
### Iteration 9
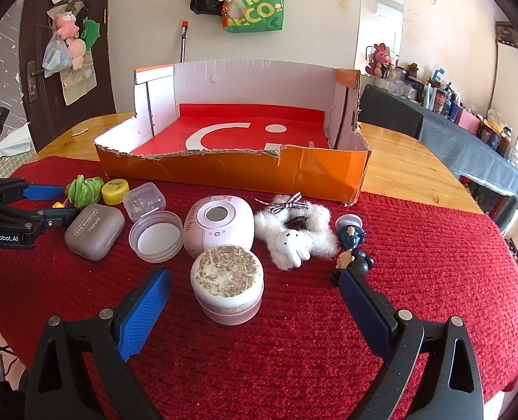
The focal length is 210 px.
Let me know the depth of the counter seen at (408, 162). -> I'd say 28.0 cm.
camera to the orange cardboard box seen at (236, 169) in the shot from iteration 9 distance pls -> About 16.5 cm.

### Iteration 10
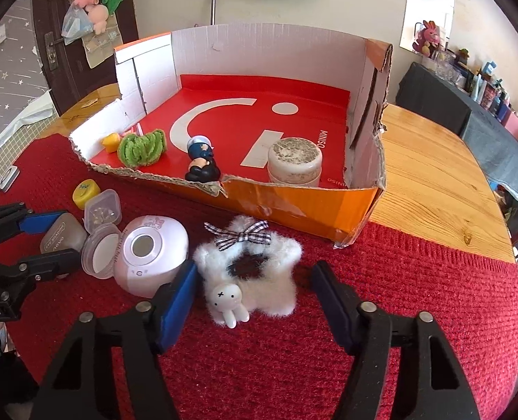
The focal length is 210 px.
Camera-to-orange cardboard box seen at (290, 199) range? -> Looks like 9.7 cm.
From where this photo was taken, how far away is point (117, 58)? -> Around 16.5 cm.
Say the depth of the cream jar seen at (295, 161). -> About 12.0 cm from the camera.

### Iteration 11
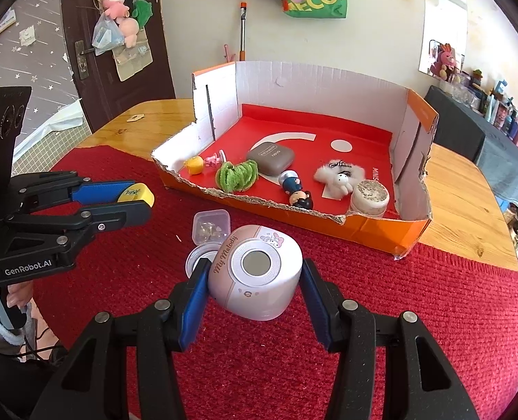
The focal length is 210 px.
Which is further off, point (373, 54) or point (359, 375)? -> Looks like point (373, 54).
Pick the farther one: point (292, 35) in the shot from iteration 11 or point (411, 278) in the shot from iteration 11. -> Point (292, 35) in the shot from iteration 11 is further away.
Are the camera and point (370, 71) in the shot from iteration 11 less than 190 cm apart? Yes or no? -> yes
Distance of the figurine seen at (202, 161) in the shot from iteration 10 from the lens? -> Roughly 14.1 cm.
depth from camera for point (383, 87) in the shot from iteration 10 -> Around 10.5 cm.
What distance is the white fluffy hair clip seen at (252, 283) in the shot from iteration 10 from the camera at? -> Depth: 10.9 cm.
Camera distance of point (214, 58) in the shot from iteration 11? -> 103.2 cm from the camera.
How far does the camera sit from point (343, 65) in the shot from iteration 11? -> About 92.4 cm.
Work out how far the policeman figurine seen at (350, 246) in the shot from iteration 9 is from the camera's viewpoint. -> Looks like 13.7 cm.
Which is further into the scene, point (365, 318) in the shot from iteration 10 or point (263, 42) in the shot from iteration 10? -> Point (263, 42) in the shot from iteration 10 is more distant.
